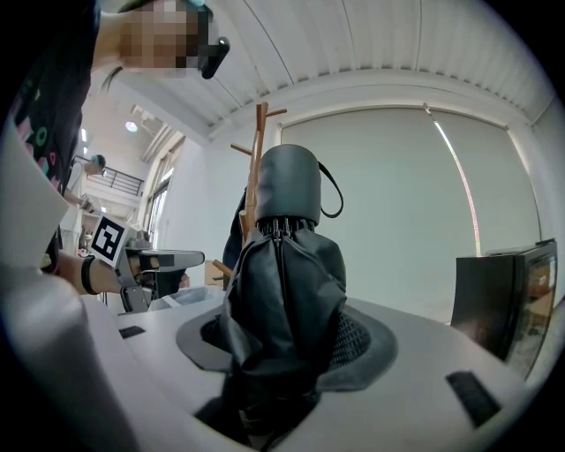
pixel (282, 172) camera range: 99 mm
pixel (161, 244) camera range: 2010 mm
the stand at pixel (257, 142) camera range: 410 mm
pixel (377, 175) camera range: 944 mm
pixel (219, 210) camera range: 1367 mm
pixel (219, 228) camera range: 1319 mm
